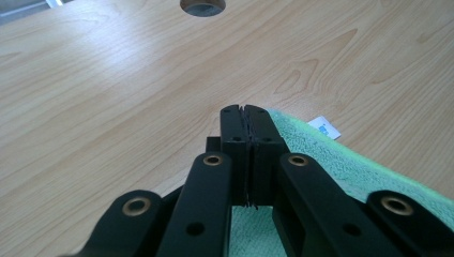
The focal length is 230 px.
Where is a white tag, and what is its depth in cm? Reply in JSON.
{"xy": [320, 123], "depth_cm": 17.8}
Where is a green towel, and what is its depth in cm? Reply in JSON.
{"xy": [306, 138], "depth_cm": 16.0}
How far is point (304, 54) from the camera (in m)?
0.22
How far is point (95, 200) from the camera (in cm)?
14.0
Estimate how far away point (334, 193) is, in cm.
6.3
